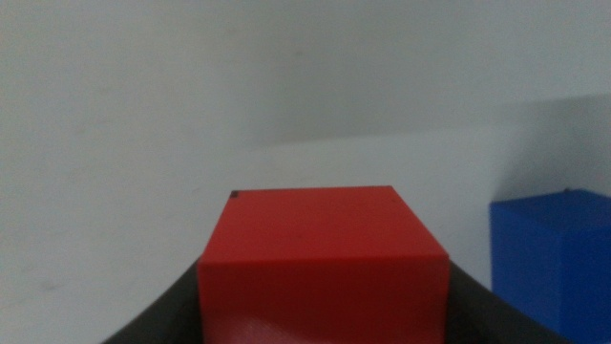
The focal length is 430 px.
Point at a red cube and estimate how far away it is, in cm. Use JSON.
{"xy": [323, 264], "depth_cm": 9.6}
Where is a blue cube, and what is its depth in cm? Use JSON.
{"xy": [550, 228], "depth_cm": 16.9}
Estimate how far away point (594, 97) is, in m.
0.207
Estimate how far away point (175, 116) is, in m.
0.187
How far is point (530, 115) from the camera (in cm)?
20.4
